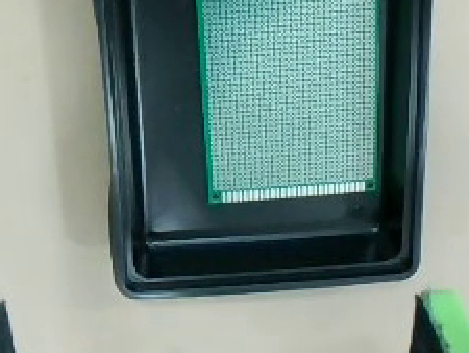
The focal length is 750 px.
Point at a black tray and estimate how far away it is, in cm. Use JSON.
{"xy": [182, 241], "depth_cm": 34.7}
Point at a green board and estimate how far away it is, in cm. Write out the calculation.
Location: (288, 7)
Opposite edges: (200, 74), (377, 64)
Size in pixels = √((377 - 200)² + (74 - 64)²) = 177 px
True size ≈ 7.9 cm
Depth = focal length × true size / size in pixels = 750 × 7.9 / 177 = 33.5 cm
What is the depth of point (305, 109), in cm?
33.5
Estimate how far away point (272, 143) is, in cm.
33.8
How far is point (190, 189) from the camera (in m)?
0.343
